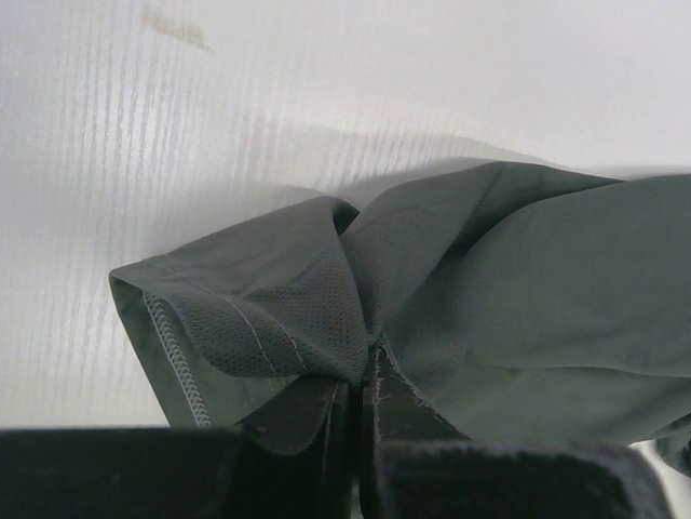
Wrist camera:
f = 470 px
Quick one: depth of the spot at pixel [598, 96]?
a) 9.5 inches b) 16.6 inches
a
Quick one: depth of the grey cloth at [572, 281]?
a) 9.7 inches b) 14.9 inches
a
Quick one: depth of the spot at pixel [376, 158]?
a) 8.9 inches b) 4.9 inches
a
Quick one: depth of the spot at pixel [634, 307]?
a) 28.6 inches b) 48.2 inches c) 10.0 inches d) 16.9 inches
c
